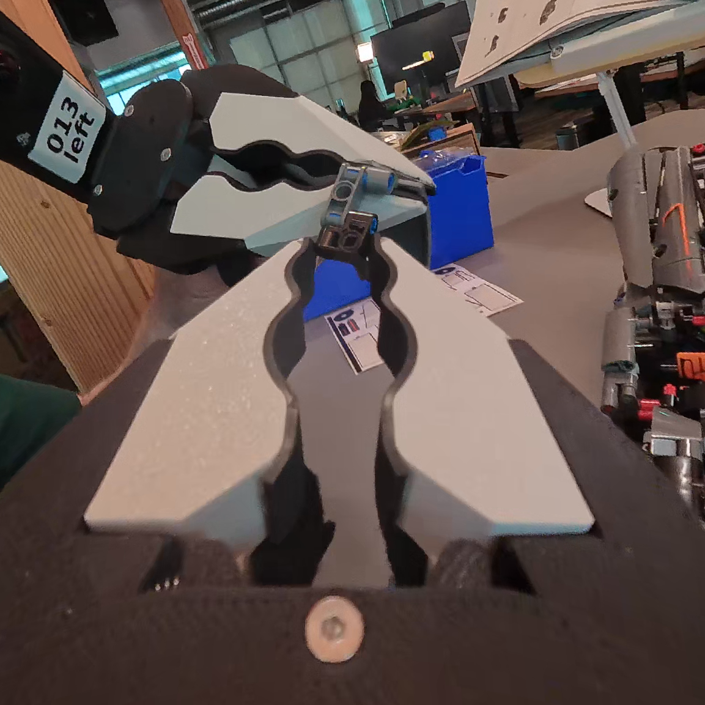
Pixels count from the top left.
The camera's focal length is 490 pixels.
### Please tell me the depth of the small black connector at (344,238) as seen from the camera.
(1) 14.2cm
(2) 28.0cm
1

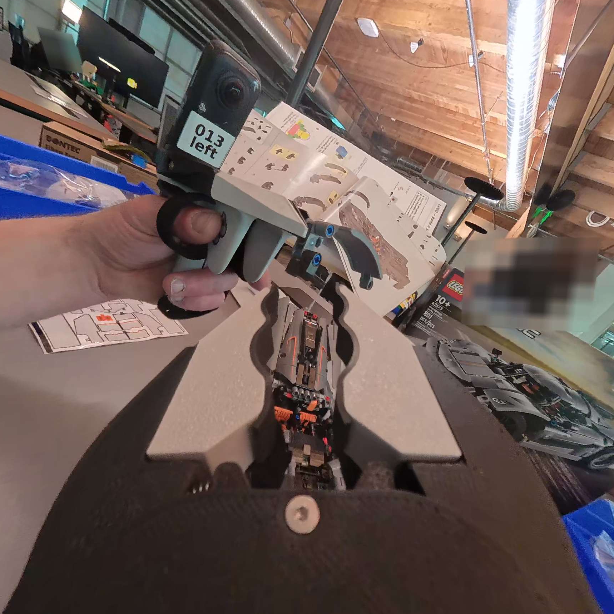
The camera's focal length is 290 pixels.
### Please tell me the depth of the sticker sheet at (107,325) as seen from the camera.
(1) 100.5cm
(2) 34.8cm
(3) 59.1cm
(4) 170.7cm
2

